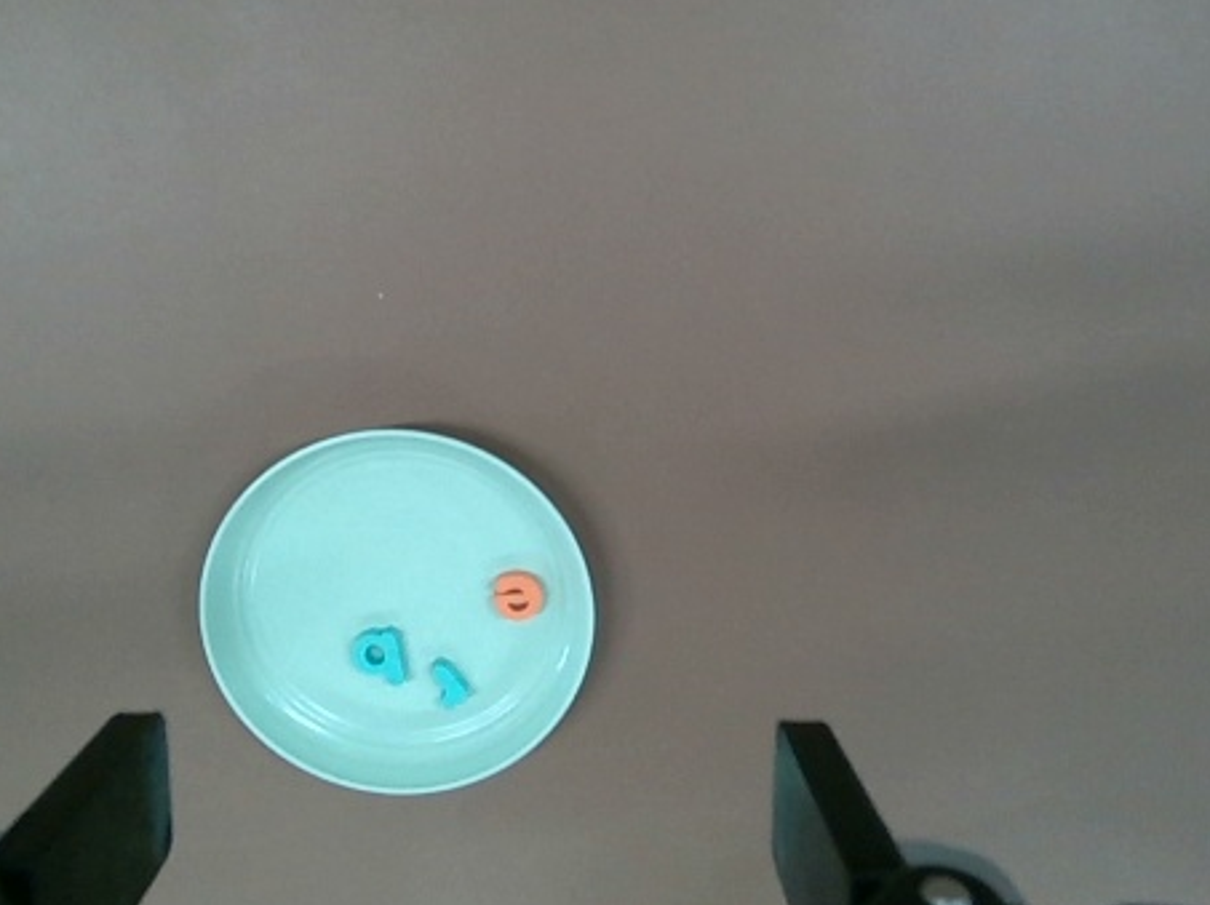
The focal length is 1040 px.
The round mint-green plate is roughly 7.8 in across.
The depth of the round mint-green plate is 20.9 in.
